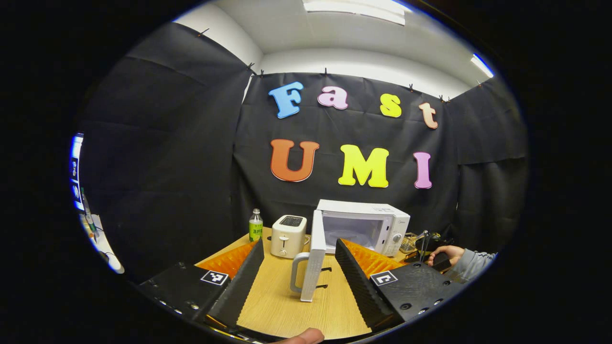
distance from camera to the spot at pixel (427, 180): 82 centimeters
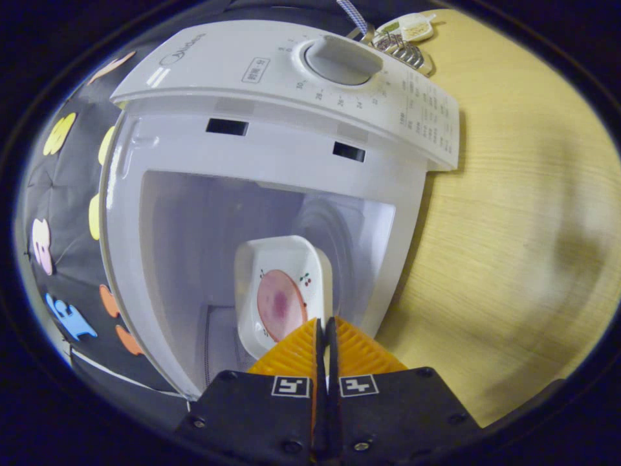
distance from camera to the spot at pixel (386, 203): 15 centimeters
